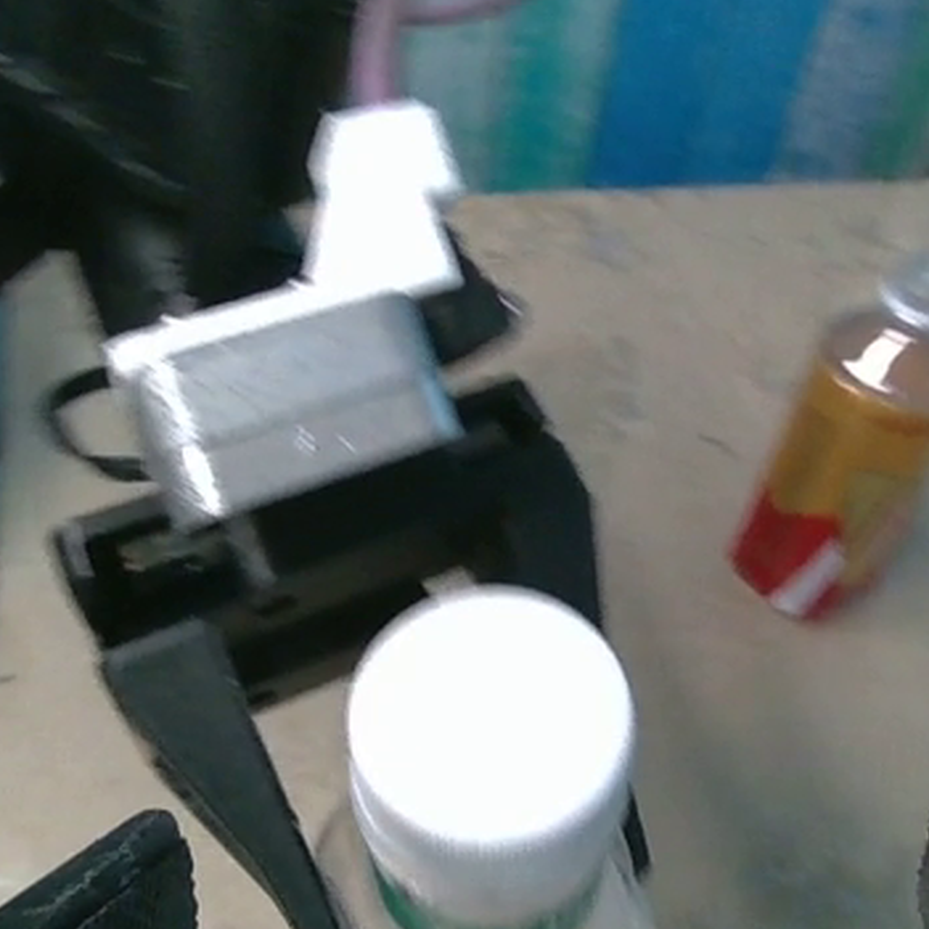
Decreasing the gripper's distance from the orange-amber bottle requires a lateral move to the right.
the location of the white cap near x=493, y=723 relative to the orange-amber bottle near x=887, y=393, in camera left/right, up/down, forward/back: 142 mm to the left, 73 mm down and 270 mm back
